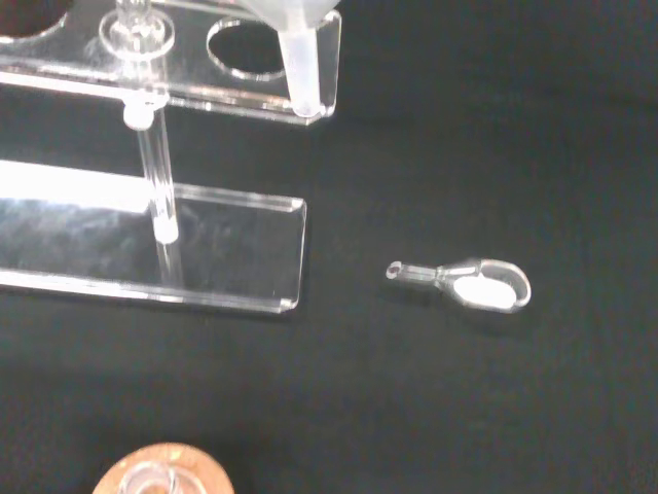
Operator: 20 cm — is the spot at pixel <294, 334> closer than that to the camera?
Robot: No.
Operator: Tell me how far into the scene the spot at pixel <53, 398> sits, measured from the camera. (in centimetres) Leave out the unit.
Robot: 38.8
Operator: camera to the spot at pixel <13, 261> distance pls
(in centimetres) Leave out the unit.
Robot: 43.3
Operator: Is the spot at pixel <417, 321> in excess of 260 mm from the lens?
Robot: Yes.
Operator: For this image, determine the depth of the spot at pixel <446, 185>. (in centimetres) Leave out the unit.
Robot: 52.9
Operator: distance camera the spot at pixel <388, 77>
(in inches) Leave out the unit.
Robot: 23.3
